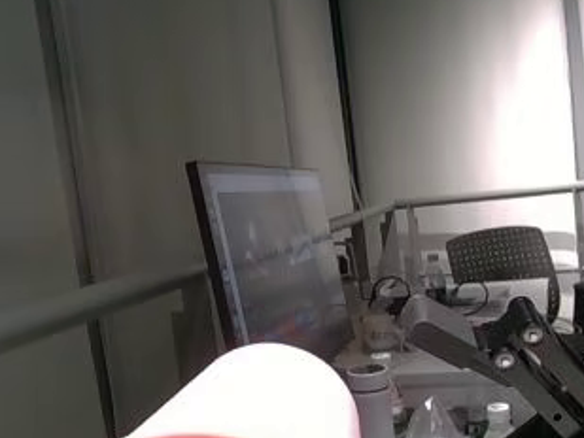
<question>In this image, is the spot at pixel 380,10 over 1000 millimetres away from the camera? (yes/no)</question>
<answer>Yes</answer>
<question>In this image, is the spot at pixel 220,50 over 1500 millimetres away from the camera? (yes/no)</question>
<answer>Yes</answer>
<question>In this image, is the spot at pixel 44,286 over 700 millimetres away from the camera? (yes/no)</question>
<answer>Yes</answer>
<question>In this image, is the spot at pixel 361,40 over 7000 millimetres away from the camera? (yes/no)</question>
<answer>No</answer>
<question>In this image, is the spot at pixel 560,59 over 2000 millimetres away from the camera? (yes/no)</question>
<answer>Yes</answer>
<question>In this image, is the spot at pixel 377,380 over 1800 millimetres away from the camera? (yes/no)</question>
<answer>No</answer>
